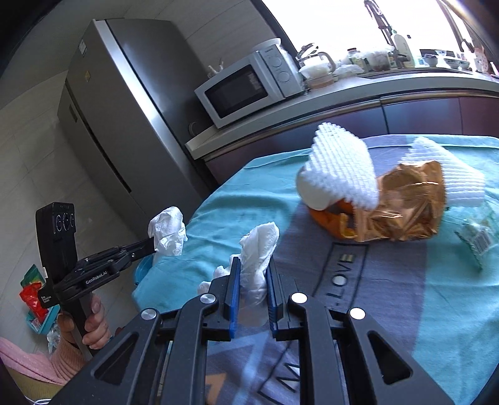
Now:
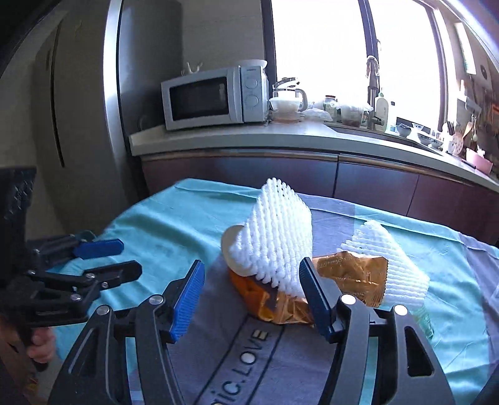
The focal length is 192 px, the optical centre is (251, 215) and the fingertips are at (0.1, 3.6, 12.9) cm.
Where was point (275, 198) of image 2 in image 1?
[329, 136]
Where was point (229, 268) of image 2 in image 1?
[308, 207]
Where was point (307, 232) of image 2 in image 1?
[365, 157]
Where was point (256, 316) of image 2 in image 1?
[341, 241]
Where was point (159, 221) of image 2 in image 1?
[238, 196]
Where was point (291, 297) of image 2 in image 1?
[366, 212]
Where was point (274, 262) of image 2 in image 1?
[341, 177]
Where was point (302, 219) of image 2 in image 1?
[357, 147]
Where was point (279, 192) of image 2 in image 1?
[331, 131]
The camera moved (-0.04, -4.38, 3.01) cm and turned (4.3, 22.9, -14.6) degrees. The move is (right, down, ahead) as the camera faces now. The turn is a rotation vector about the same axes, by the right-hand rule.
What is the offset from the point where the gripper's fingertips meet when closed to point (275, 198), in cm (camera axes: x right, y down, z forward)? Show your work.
Same point in image 1: (329, 136)
Lens distortion: too large to triangulate
Depth ≈ 19.1 cm
Right of the camera = (x - centre x) × depth / focal length = (275 - 251) × 19.1 / 192 = 2.4 cm
Down from the camera = (y - centre y) × depth / focal length = (198 - 215) × 19.1 / 192 = -1.7 cm
Offset = (right, down, depth) - fingertips = (2.4, -1.7, 19.1) - (0.1, 3.6, 12.9) = (2.3, -5.3, 6.2) cm
Would the fingertips close on that exact spot? no
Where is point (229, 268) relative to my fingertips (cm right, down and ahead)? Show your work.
Same point in image 1: (308, 207)
Lens distortion: small
With the camera's turn undone = (308, 207) rotated by (-4.3, -22.9, 14.6) degrees = (229, 226)
Parallax in y = 226 - 268 = -42 px
Pixels from centre = 226 - 215 = 11 px
Depth = (focal length × move down - pixels from centre × move ahead) / parallax = (192 × (-4.38) - 11 × 3.01) / (-42) = (-840.96 - 33.11) / (-42) = -874.07 / (-42) = 20.8 cm
Right of the camera ≈ -2.4 cm
Down from the camera ≈ 5.9 cm
Offset = (right, down, depth) - fingertips = (-2.4, 5.9, 20.8) - (0.1, 3.6, 12.9) = (-2.5, 2.3, 7.9) cm
Would the fingertips close on that exact spot? no
